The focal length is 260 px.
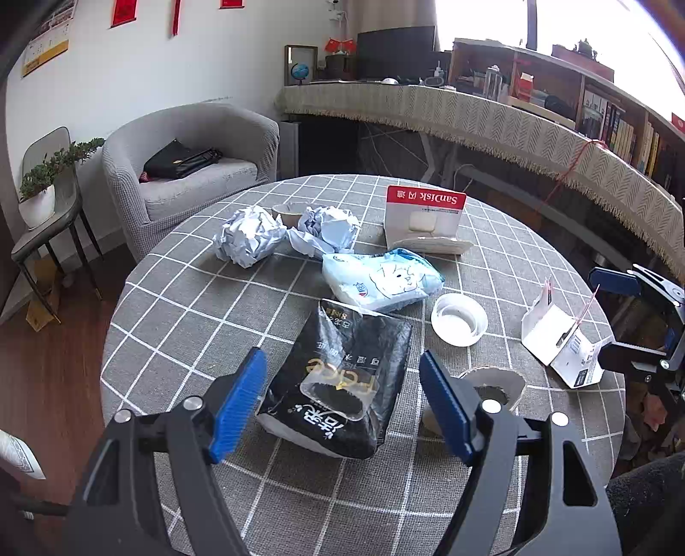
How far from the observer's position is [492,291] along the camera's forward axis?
0.651ft

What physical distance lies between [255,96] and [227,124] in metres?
0.487

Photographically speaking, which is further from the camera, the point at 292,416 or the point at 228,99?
the point at 228,99

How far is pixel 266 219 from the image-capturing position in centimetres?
20.2

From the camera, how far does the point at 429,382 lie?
0.096 meters

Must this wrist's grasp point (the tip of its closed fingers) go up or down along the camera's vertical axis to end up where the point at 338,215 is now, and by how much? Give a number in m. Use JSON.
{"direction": "up", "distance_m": 0.088}

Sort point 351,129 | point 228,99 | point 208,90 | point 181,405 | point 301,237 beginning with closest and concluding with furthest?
point 181,405, point 301,237, point 208,90, point 228,99, point 351,129

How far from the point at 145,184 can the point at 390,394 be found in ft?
4.051

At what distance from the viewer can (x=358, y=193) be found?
0.336 meters

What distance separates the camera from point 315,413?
0.095 m

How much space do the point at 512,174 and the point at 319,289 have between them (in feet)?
3.537

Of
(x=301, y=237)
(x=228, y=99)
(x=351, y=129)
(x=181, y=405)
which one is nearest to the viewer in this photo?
(x=181, y=405)

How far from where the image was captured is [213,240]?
20.6 cm

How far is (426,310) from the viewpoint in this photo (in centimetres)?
18.0

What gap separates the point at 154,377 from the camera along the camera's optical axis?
4.86 inches

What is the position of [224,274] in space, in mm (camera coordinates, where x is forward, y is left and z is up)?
(198, 93, 7)

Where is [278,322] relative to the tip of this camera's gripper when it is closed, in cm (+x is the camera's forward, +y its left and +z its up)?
(3.6, 4.0, 1.0)

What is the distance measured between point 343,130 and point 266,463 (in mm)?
1731

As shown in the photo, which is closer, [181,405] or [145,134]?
[181,405]

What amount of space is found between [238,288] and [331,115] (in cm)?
125.5

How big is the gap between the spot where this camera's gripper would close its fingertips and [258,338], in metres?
0.057

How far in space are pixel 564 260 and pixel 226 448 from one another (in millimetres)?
382

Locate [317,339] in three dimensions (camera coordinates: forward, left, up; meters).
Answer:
(0.122, 0.011, -0.026)

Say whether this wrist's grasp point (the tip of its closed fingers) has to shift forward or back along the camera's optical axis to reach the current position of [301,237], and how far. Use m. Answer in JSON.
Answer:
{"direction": "forward", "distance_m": 0.062}

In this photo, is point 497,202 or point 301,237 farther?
point 497,202

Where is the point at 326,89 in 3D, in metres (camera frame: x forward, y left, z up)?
(1.053, 0.069, 0.973)

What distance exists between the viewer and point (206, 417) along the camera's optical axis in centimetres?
6.6
